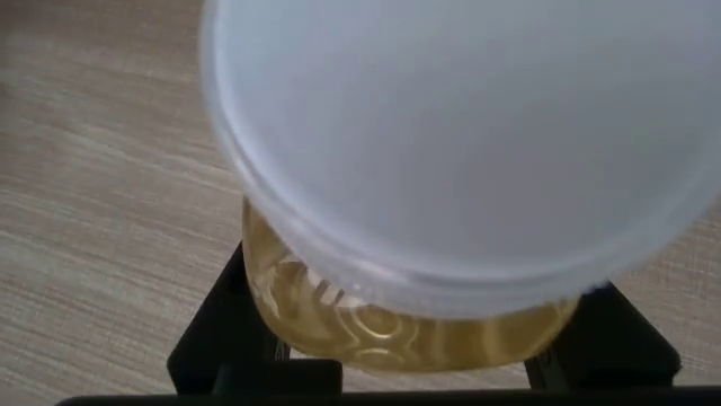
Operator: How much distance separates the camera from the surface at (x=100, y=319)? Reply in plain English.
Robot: From where the picture was taken, the surface at (x=100, y=319) is about 20.1cm away.
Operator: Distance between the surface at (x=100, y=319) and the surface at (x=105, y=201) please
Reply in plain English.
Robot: The distance from the surface at (x=100, y=319) to the surface at (x=105, y=201) is 6.9cm.
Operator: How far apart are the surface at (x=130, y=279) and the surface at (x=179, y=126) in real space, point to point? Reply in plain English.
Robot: The straight-line distance between the surface at (x=130, y=279) and the surface at (x=179, y=126) is 9.5cm.
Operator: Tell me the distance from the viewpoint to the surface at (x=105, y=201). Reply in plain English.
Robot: In camera coordinates, the surface at (x=105, y=201) has a depth of 22.0cm.
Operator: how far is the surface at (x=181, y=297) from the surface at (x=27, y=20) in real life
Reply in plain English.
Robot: The surface at (x=181, y=297) lies at a distance from the surface at (x=27, y=20) of about 23.8cm.
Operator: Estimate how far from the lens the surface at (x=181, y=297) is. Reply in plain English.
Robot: The surface at (x=181, y=297) sits 20.1cm from the camera.
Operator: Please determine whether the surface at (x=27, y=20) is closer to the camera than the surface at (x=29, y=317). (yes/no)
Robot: no
